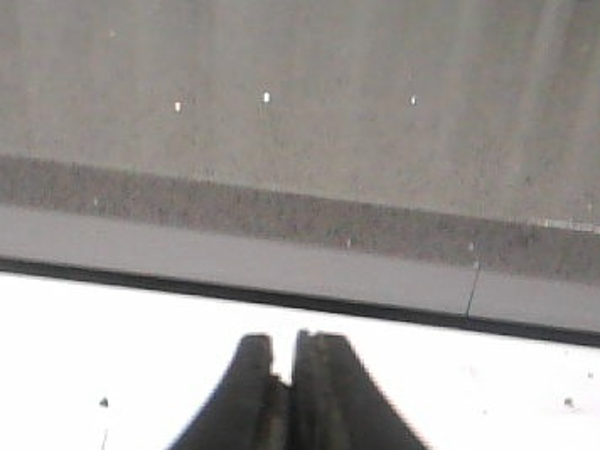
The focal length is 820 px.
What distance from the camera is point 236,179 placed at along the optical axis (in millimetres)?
533

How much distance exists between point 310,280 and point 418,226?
86 millimetres

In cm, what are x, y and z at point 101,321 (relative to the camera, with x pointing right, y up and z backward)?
(-12.9, -6.3, -54.2)

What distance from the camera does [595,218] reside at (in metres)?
0.538

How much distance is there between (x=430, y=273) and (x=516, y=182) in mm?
88

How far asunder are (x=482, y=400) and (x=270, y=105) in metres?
0.277

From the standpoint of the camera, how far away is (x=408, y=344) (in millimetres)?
557

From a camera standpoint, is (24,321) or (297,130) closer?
(24,321)

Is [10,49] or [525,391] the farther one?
[10,49]

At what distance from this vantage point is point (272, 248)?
1.817 feet

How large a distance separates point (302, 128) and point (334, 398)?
52.0cm

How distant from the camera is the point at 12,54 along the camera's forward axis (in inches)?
26.88

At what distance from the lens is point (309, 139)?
598mm

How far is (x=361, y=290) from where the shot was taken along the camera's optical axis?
57.0cm

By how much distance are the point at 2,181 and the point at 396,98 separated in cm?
32.1

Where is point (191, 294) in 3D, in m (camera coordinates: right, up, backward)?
(-0.076, -0.048, -0.580)

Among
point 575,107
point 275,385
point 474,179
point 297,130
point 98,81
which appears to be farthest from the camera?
point 575,107

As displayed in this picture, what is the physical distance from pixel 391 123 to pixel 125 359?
27.2 centimetres

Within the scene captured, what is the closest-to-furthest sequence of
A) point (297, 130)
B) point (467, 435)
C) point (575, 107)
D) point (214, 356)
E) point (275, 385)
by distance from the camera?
point (275, 385) < point (467, 435) < point (214, 356) < point (297, 130) < point (575, 107)

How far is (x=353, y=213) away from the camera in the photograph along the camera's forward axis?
532 millimetres

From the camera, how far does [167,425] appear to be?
46.9 centimetres

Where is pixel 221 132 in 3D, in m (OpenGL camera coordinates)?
(-0.057, 0.067, -0.594)

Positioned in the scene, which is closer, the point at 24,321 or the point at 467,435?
the point at 467,435
